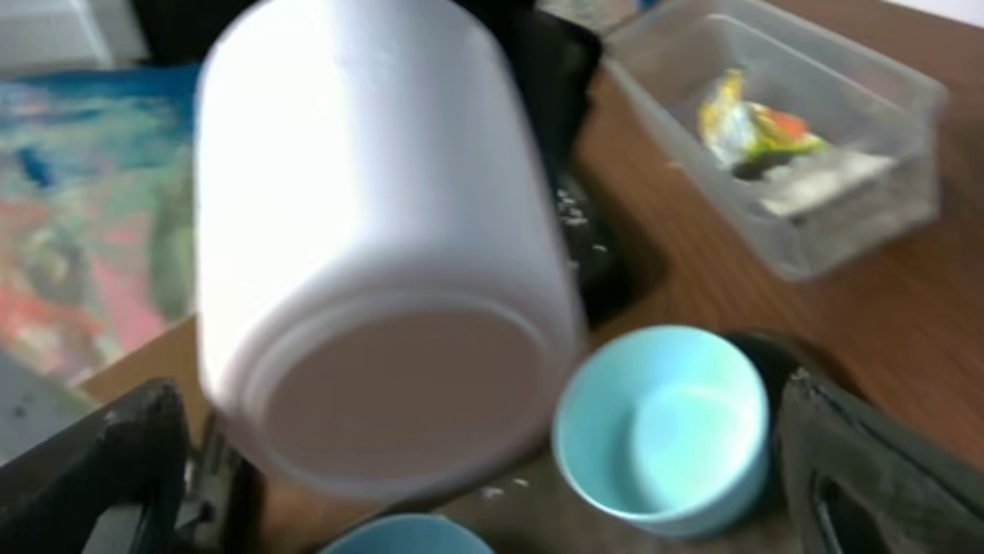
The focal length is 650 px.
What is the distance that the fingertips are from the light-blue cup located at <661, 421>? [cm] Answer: approximately 34.2 centimetres
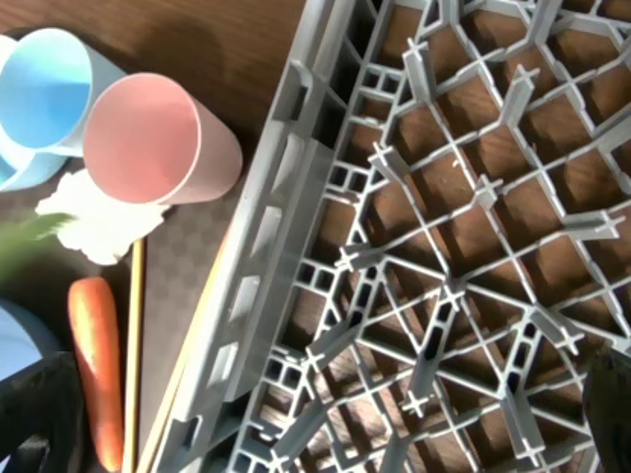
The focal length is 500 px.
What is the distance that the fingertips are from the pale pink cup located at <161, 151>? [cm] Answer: approximately 26.2 centimetres
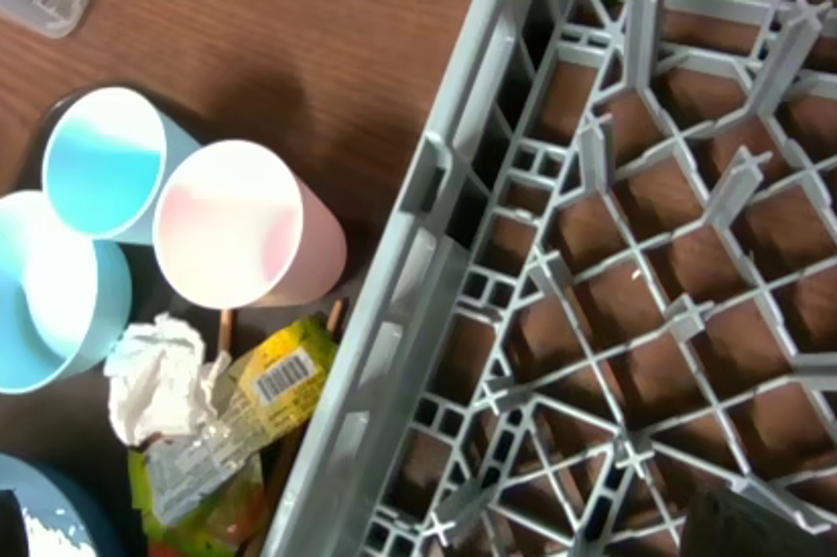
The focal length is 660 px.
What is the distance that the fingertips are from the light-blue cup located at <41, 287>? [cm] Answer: approximately 40.4 centimetres
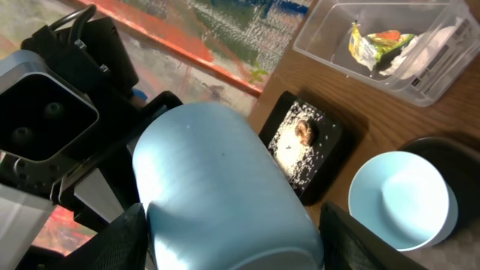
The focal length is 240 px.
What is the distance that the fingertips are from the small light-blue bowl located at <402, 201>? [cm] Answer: approximately 32.0 centimetres
